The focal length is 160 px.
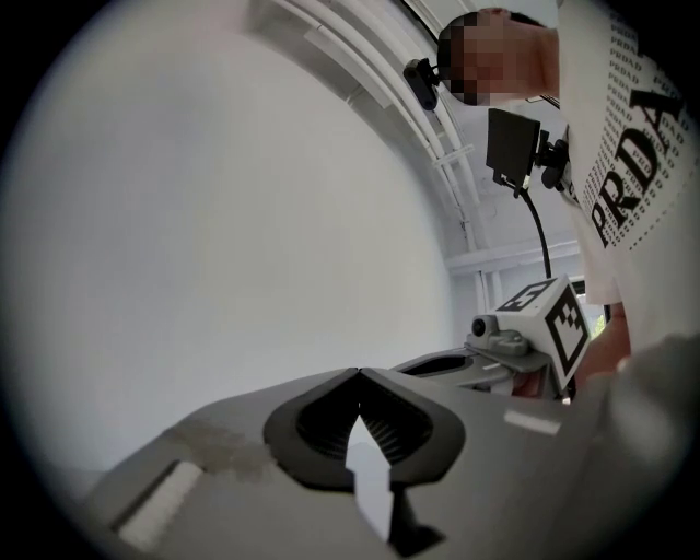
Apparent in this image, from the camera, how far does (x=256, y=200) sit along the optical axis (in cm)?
40.1

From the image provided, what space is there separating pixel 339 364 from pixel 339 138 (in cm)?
105.1

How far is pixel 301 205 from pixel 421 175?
188.0cm

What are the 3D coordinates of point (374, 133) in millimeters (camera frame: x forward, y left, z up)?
(1024, -174, 1144)

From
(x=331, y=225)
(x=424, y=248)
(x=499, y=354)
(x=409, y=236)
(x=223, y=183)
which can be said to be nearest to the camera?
(x=499, y=354)

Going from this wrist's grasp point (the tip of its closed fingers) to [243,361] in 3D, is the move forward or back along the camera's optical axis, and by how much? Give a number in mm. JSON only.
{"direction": "forward", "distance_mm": 218}

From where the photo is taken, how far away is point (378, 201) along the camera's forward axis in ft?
2.820

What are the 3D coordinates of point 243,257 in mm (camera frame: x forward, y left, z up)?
(366, 271, 58)

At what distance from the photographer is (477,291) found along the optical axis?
1.612 meters

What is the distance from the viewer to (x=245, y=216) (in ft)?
1.238

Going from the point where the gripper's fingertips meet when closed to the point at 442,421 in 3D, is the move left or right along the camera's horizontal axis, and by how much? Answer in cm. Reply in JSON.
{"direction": "right", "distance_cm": 2.8}

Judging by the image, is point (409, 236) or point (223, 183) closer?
point (223, 183)

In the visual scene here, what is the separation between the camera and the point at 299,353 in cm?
43.2

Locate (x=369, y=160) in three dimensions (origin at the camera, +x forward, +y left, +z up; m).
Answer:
(0.873, -0.103, 0.739)

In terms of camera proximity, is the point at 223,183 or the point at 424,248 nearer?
the point at 223,183

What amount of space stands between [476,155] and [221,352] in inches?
112.32

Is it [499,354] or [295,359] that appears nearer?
[499,354]

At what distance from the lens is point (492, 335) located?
11.7 cm

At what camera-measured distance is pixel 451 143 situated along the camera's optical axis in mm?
1115

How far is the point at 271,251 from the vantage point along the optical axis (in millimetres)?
422

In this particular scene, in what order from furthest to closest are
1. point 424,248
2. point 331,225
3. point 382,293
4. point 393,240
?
point 424,248 → point 393,240 → point 382,293 → point 331,225

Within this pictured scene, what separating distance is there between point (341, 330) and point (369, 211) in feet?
1.883

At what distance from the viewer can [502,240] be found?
5.032ft

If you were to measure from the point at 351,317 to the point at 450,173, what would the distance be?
1745 mm

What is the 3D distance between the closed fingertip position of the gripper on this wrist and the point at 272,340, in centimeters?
36.5

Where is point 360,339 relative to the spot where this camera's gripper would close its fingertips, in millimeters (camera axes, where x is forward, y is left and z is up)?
(497, -23, -171)

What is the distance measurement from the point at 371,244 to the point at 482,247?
1.656 metres
